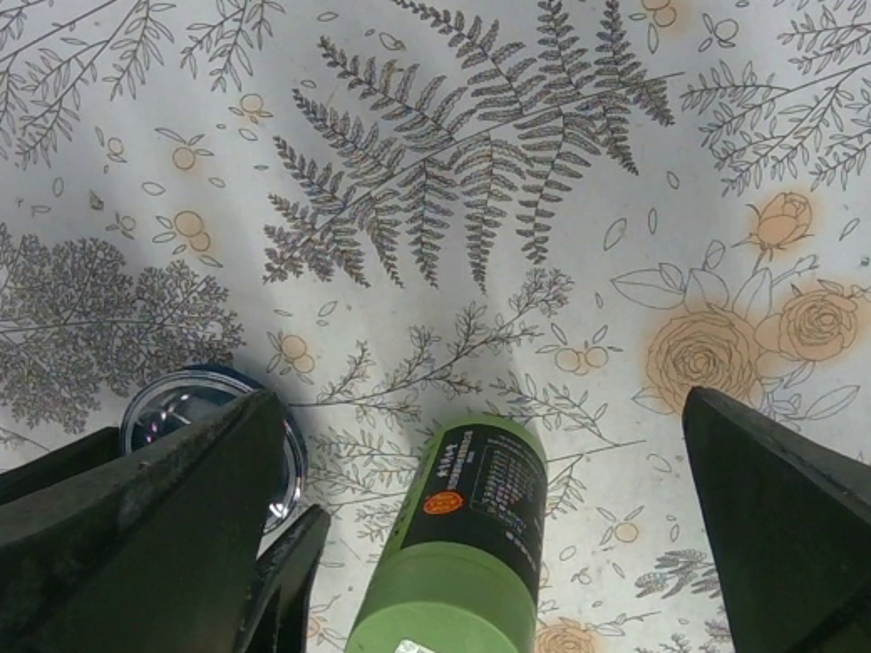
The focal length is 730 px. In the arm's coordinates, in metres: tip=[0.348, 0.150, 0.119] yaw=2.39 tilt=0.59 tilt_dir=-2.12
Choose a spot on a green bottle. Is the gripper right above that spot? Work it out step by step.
Green bottle: at (441, 635)
Going straight down, the gripper lands at: (528, 273)
Offset right in the picture ≈ -0.012 m
Offset up in the picture ≈ -0.069 m
Picture right, in the arm's axes = (cos(yaw), sin(yaw)) = (cos(2.39), sin(2.39)) = (-0.731, 0.683)
Picture up, in the arm's axes = (-sin(yaw), cos(yaw)) = (-0.683, -0.731)
Move = offset right × picture right + offset up × picture up = -0.012 × (-0.731, 0.683) + (-0.069) × (-0.683, -0.731) = (0.056, 0.042) m
Target = tip + move = (0.348, 0.150) + (0.056, 0.042) = (0.404, 0.192) m
Length of the move = √(0.056² + 0.042²) = 0.070 m
Lined up (within 0.02 m)? 0.070 ≥ 0.02, so no
